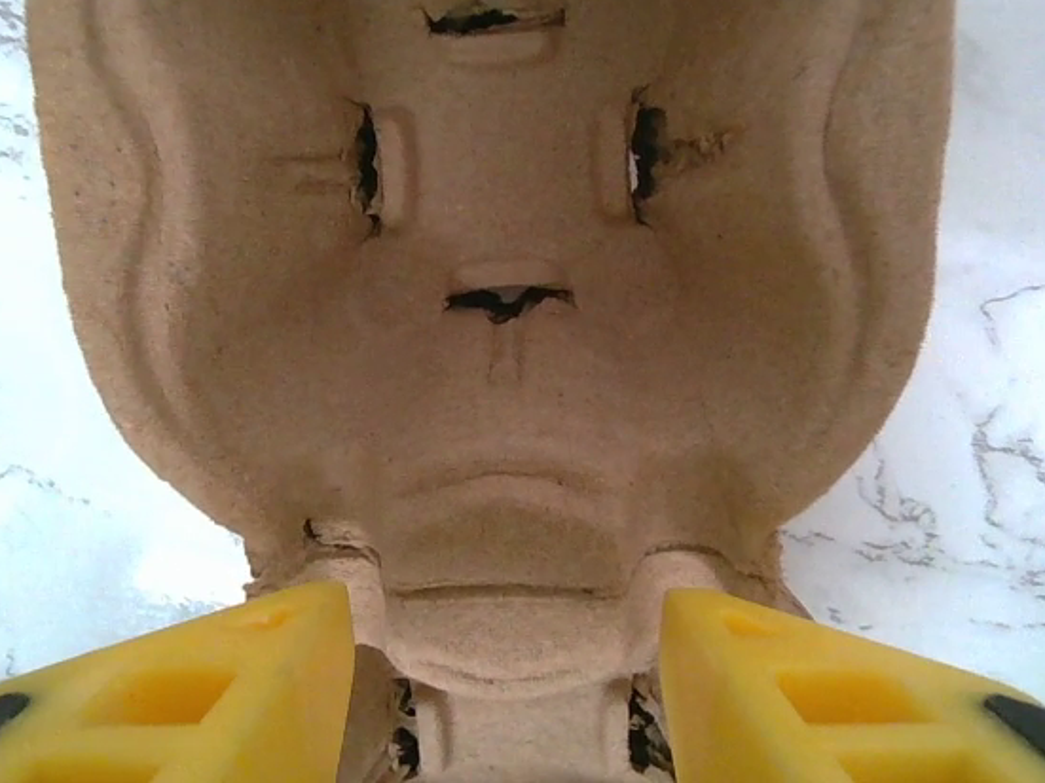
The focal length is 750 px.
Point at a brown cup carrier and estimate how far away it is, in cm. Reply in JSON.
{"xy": [495, 205], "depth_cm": 12.9}
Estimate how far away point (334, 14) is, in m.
0.113
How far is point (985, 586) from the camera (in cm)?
17.2
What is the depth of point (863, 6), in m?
0.082
